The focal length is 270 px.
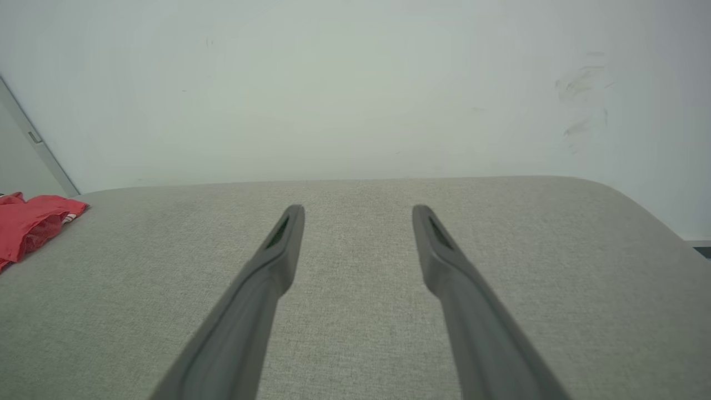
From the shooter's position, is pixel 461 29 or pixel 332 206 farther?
pixel 461 29

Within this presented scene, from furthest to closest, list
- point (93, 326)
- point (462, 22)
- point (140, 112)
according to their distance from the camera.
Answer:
1. point (140, 112)
2. point (462, 22)
3. point (93, 326)

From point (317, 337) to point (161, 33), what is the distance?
2.291ft

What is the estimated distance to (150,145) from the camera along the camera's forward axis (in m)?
0.71

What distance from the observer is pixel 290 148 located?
0.66 meters

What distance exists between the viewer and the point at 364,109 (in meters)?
0.59

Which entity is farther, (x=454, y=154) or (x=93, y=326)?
(x=454, y=154)

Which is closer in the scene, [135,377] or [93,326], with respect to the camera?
[135,377]

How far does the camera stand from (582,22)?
46.4 cm

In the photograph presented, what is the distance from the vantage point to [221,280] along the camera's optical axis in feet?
0.96

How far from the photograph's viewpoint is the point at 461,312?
0.217 feet

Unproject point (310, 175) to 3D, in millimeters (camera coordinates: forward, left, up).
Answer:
(692, 111, 54)

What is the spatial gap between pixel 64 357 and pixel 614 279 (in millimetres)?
531

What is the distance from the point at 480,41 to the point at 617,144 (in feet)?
1.24

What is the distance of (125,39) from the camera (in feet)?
1.91

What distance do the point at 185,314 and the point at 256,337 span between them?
0.838 ft

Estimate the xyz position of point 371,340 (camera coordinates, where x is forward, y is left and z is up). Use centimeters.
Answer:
(22.4, -1.4, -12.0)

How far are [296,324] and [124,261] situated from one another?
261 mm

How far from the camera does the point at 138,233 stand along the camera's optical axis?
39.2cm

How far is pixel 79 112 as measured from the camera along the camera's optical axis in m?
0.69

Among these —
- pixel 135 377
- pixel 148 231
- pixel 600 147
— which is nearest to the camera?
pixel 135 377

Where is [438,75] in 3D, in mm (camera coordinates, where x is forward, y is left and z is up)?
(541, -169, 243)

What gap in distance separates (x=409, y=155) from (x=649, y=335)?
0.49 metres
